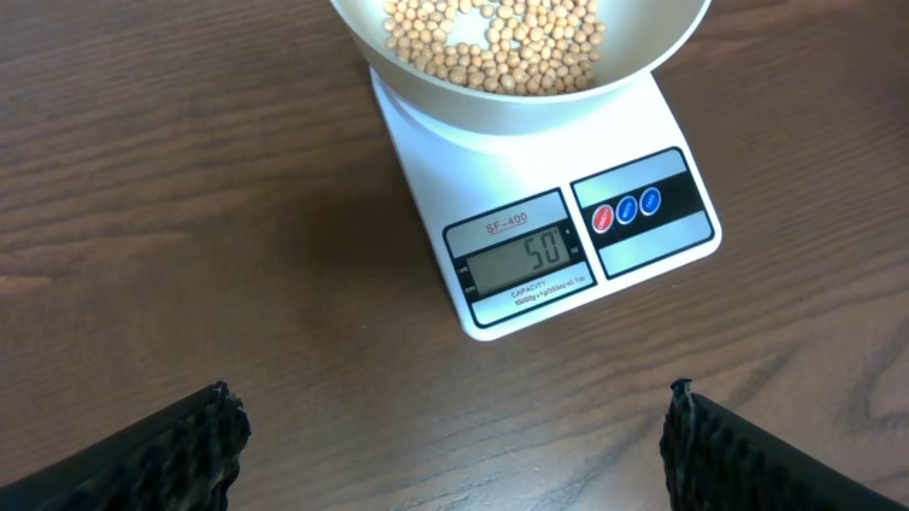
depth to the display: 239 millimetres
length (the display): 51 millimetres
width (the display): 20 millimetres
